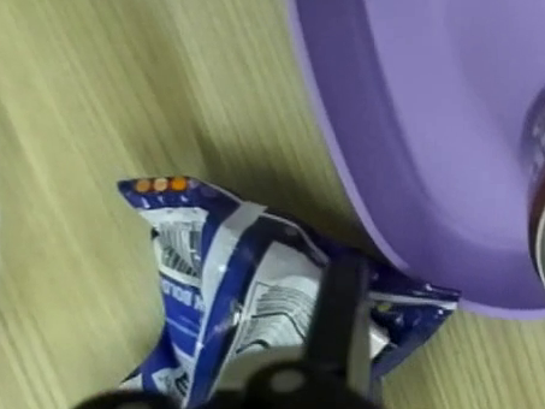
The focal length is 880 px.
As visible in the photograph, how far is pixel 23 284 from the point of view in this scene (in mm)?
391

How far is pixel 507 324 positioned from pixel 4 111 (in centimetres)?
21.4

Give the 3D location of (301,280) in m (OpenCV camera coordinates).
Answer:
(0.010, 0.025, 0.293)

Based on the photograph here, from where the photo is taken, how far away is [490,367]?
350mm

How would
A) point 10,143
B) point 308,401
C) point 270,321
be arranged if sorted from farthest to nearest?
point 10,143 → point 270,321 → point 308,401

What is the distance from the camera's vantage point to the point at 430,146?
1.078ft

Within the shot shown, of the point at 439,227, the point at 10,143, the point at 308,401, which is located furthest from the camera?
the point at 10,143

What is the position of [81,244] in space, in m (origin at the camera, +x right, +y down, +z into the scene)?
(-0.075, 0.016, 0.378)

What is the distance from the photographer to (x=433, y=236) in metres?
0.332

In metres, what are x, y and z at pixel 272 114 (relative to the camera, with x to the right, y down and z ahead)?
(0.001, -0.034, 0.341)

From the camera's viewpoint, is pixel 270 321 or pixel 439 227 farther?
pixel 439 227

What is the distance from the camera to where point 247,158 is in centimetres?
34.8

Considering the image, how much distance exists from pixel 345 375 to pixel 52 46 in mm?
261

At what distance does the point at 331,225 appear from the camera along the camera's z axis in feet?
1.142

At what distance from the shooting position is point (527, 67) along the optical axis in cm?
31.1

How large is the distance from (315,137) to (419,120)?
0.133ft

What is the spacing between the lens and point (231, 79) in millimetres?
341

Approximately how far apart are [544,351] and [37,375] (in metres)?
0.215

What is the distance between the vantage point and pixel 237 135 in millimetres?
347

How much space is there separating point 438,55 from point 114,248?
0.153 meters

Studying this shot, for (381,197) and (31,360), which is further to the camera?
(31,360)

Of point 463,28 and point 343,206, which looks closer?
point 463,28

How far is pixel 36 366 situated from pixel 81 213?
7.5 centimetres
